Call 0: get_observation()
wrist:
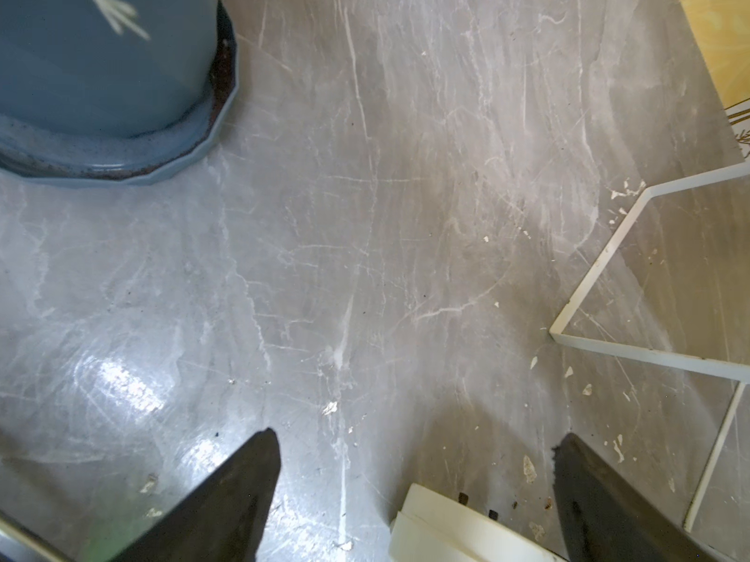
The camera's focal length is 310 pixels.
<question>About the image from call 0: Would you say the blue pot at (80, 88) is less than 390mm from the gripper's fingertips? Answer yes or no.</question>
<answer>yes</answer>
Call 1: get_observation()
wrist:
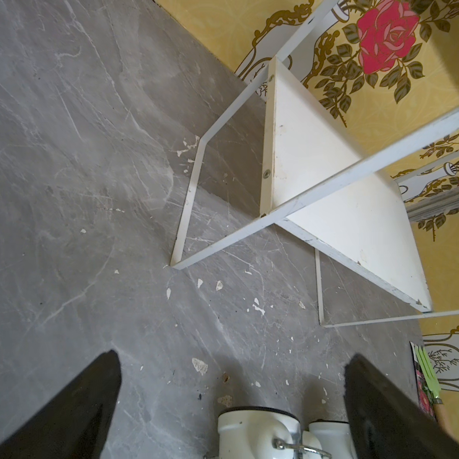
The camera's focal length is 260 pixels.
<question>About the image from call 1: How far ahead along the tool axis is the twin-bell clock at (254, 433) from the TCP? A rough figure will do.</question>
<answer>Close to 53mm.</answer>
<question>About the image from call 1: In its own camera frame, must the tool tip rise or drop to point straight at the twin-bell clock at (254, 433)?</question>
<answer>Down, as the camera sees it.</answer>
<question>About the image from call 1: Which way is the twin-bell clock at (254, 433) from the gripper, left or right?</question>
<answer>Confirmed: right.</answer>
